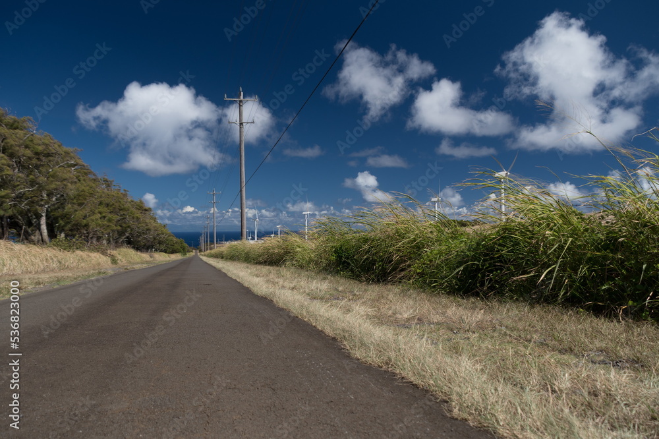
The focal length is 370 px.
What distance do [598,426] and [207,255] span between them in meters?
78.9

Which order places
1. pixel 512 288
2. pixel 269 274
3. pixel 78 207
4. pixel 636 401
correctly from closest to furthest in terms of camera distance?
1. pixel 636 401
2. pixel 512 288
3. pixel 269 274
4. pixel 78 207

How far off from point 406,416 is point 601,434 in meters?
0.99

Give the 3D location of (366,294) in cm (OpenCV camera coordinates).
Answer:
(70, 141, 697)

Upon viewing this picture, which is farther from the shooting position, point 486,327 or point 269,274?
point 269,274

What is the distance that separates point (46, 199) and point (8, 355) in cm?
2385

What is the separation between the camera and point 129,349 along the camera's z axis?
12.3ft

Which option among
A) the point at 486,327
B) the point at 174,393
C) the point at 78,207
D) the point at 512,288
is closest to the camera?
the point at 174,393

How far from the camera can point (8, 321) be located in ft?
17.5

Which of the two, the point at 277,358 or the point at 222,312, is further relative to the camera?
the point at 222,312

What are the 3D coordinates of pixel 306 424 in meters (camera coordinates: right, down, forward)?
(-0.14, 1.19, 2.16)

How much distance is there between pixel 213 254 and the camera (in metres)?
62.1

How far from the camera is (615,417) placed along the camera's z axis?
2047 mm

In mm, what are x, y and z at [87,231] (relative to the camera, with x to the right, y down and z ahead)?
(-20979, 1002, 32156)

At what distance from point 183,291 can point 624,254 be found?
8318mm

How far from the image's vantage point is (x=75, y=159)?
2933 cm

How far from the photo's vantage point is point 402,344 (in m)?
3.42

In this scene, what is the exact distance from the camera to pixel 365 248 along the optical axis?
9273 mm

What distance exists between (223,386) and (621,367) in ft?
9.85

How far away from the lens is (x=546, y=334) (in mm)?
3744

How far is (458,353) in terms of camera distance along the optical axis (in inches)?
129

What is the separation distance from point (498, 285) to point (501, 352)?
2929mm

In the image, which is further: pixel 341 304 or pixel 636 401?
pixel 341 304
